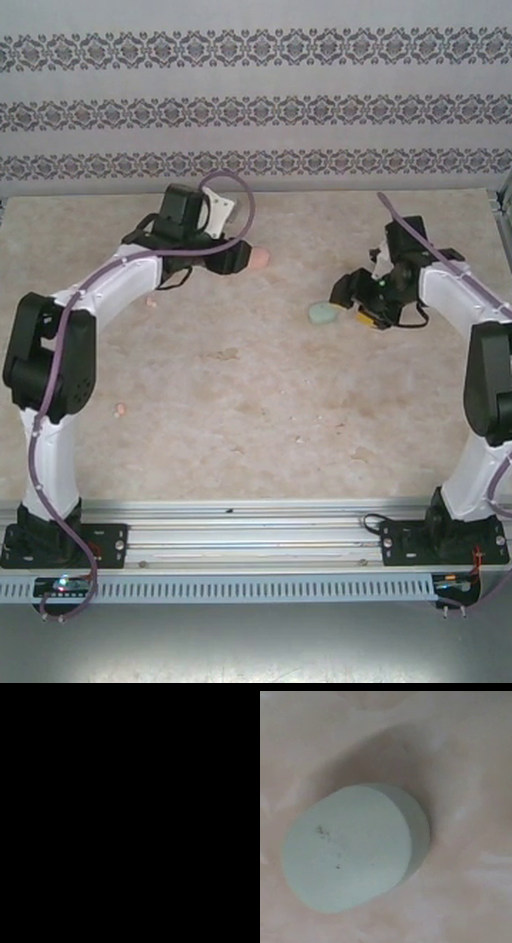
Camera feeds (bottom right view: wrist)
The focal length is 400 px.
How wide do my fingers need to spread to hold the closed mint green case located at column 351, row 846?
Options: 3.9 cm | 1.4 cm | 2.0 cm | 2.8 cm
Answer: 3.9 cm
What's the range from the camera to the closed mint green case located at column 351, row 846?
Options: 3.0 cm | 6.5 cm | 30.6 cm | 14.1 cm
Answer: 14.1 cm
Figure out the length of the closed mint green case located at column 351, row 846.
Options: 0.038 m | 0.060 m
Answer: 0.060 m
